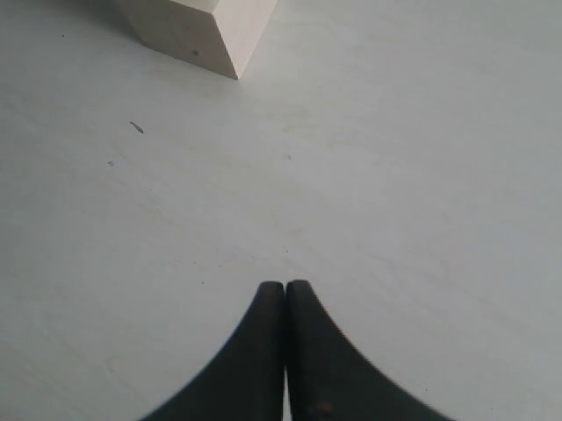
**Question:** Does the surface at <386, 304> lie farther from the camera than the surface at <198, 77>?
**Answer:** No

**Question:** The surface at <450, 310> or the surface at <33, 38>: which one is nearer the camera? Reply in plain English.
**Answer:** Between the surface at <450, 310> and the surface at <33, 38>, the one that comes first in depth is the surface at <450, 310>.

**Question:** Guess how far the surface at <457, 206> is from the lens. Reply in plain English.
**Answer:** The surface at <457, 206> lies at roughly 28.8 cm from the camera.

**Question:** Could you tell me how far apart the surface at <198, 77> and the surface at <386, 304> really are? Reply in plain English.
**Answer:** Straight-line distance, the surface at <198, 77> to the surface at <386, 304>: 21.2 cm.

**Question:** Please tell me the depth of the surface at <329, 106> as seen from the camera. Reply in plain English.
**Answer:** The camera is separated from the surface at <329, 106> by 31.3 cm.

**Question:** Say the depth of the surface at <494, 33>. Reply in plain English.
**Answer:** Judging by eye, the surface at <494, 33> is 31.2 cm from the camera.

